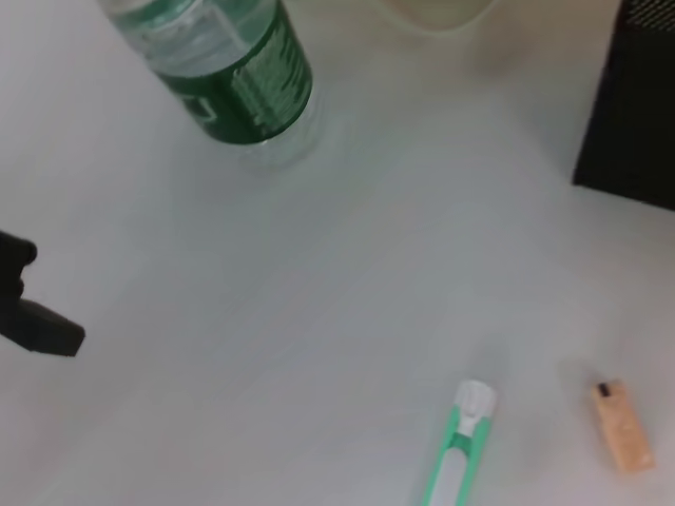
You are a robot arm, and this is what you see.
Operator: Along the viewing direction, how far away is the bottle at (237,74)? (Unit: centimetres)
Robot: Close to 24.3 cm.
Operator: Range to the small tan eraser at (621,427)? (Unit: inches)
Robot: About 8.9 in from the camera.
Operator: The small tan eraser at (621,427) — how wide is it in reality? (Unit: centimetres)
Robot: Close to 1.3 cm.
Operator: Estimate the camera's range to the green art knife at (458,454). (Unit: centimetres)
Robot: About 24.0 cm from the camera.
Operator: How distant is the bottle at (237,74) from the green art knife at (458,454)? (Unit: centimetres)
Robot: I'd say 16.6 cm.
